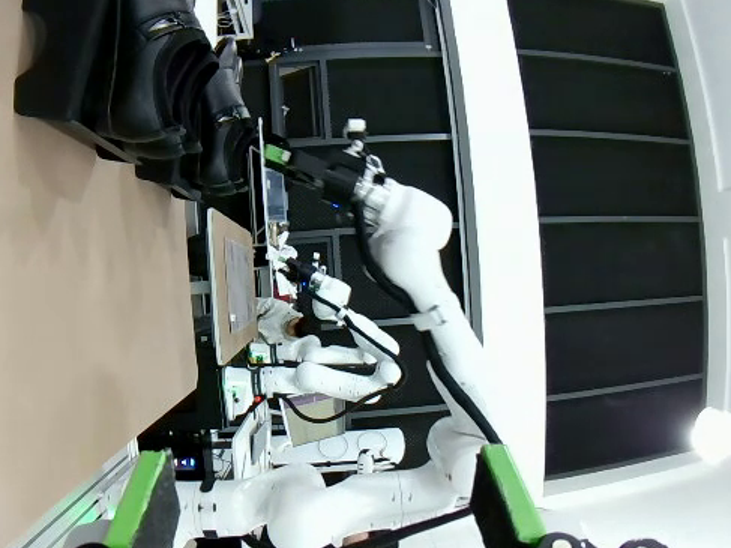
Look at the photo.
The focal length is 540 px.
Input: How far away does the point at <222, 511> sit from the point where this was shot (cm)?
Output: The camera is 92.3 centimetres from the point at <222, 511>.
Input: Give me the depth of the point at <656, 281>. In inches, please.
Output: Looks like 188.7 inches.
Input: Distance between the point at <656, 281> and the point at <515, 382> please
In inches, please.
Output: ~70.1 inches
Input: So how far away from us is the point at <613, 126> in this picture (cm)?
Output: Somewhere near 474.5 centimetres.
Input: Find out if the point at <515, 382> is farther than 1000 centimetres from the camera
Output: no
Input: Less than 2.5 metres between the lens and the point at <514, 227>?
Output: no
